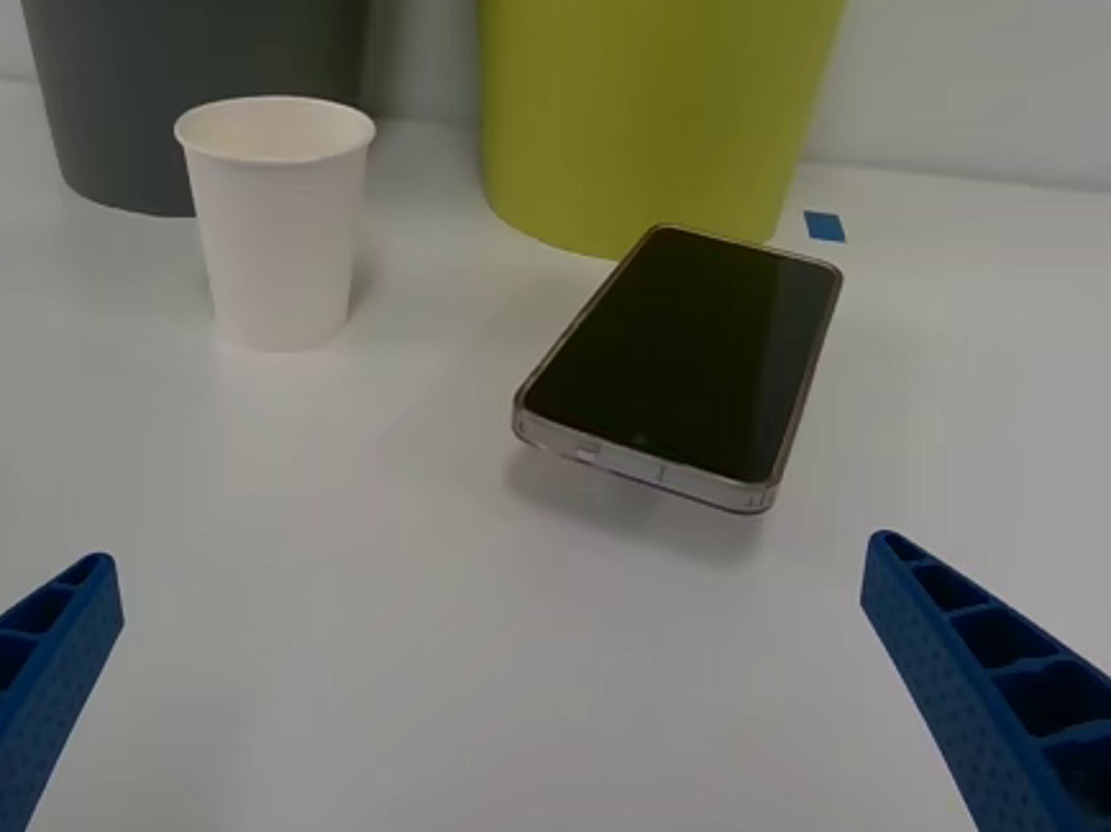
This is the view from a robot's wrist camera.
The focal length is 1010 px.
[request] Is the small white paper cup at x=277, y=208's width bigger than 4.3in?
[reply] No.
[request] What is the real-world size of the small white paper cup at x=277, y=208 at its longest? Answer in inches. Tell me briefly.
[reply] The physical length of the small white paper cup at x=277, y=208 comes to roughly 3.9in.
